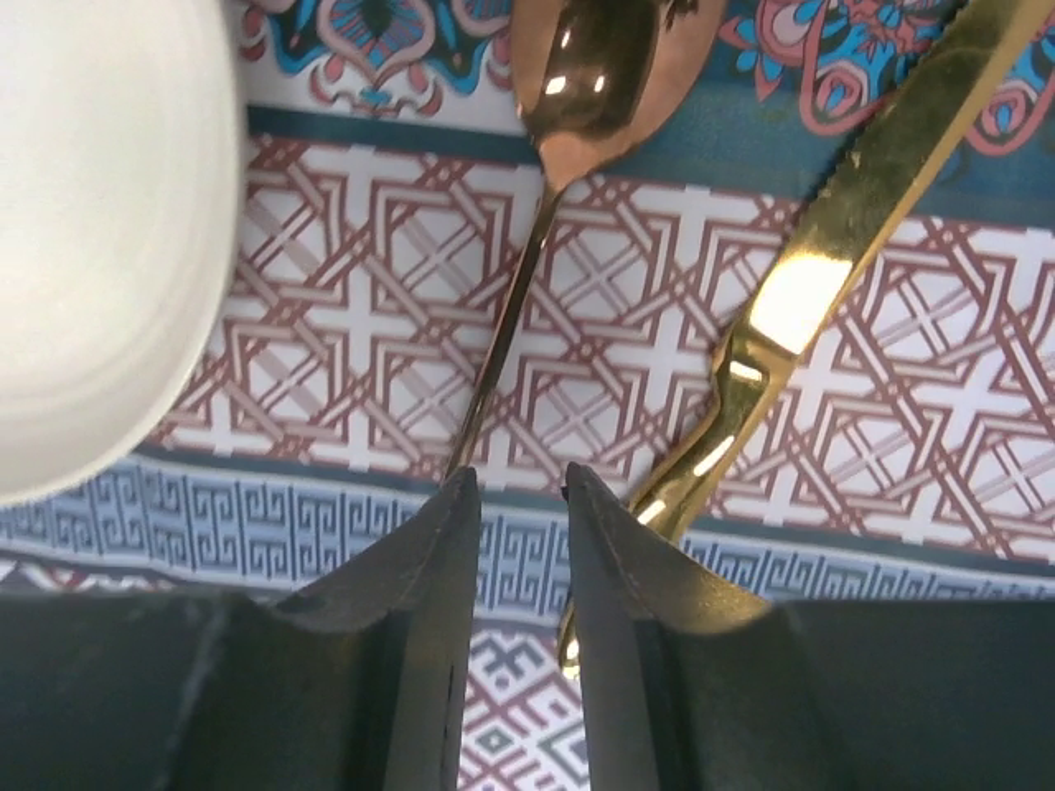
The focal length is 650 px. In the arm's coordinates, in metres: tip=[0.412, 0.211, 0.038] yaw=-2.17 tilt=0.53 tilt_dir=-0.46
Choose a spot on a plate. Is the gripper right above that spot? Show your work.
Plate: pixel (122, 132)
Going straight down, the gripper lands at: (531, 440)
Gap right in the picture ≈ -0.090 m
Gap up in the picture ≈ 0.075 m
Picture right, in the arm's axes = (cos(yaw), sin(yaw)) = (cos(-2.17), sin(-2.17)) = (-0.564, -0.826)
Picture up, in the arm's axes = (-sin(yaw), cos(yaw)) = (0.826, -0.564)
Move = gap right · picture right + gap up · picture up = -0.090 · (-0.564, -0.826) + 0.075 · (0.826, -0.564) = (0.113, 0.032) m
Target = tip + move = (0.412, 0.211) + (0.113, 0.032) = (0.525, 0.243) m
Length of the move = √(0.113² + 0.032²) = 0.117 m
Lined up (within 0.02 m)? 0.117 ≥ 0.02, so no
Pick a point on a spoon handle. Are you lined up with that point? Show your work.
Spoon handle: pixel (551, 196)
Going straight down, the gripper lands at: (531, 440)
Gap right in the picture ≈ 0.005 m
Gap up in the picture ≈ 0.062 m
Picture right, in the arm's axes = (cos(yaw), sin(yaw)) = (cos(-2.17), sin(-2.17)) = (-0.564, -0.826)
Picture up, in the arm's axes = (-sin(yaw), cos(yaw)) = (0.826, -0.564)
Move = gap right · picture right + gap up · picture up = 0.005 · (-0.564, -0.826) + 0.062 · (0.826, -0.564) = (0.048, -0.039) m
Target = tip + move = (0.412, 0.211) + (0.048, -0.039) = (0.460, 0.172) m
Length of the move = √(0.048² + (-0.039)²) = 0.062 m
Lined up (within 0.02 m)? 0.062 ≥ 0.02, so no
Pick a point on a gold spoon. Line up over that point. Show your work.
Gold spoon: pixel (605, 70)
Going straight down, the gripper lands at: (531, 440)
Gap right in the picture ≈ 0.016 m
Gap up in the picture ≈ 0.085 m
Picture right, in the arm's axes = (cos(yaw), sin(yaw)) = (cos(-2.17), sin(-2.17)) = (-0.564, -0.826)
Picture up, in the arm's axes = (-sin(yaw), cos(yaw)) = (0.826, -0.564)
Move = gap right · picture right + gap up · picture up = 0.016 · (-0.564, -0.826) + 0.085 · (0.826, -0.564) = (0.061, -0.061) m
Target = tip + move = (0.412, 0.211) + (0.061, -0.061) = (0.473, 0.150) m
Length of the move = √(0.061² + (-0.061)²) = 0.086 m
Lined up before the move (within 0.02 m)? 0.086 ≥ 0.02, so no
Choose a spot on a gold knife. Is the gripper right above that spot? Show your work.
Gold knife: pixel (910, 139)
Going straight down, the gripper lands at: (531, 440)
Gap right in the picture ≈ 0.081 m
Gap up in the picture ≈ 0.073 m
Picture right, in the arm's axes = (cos(yaw), sin(yaw)) = (cos(-2.17), sin(-2.17)) = (-0.564, -0.826)
Picture up, in the arm's axes = (-sin(yaw), cos(yaw)) = (0.826, -0.564)
Move = gap right · picture right + gap up · picture up = 0.081 · (-0.564, -0.826) + 0.073 · (0.826, -0.564) = (0.015, -0.108) m
Target = tip + move = (0.412, 0.211) + (0.015, -0.108) = (0.427, 0.103) m
Length of the move = √(0.015² + (-0.108)²) = 0.109 m
Lined up (within 0.02 m)? 0.109 ≥ 0.02, so no
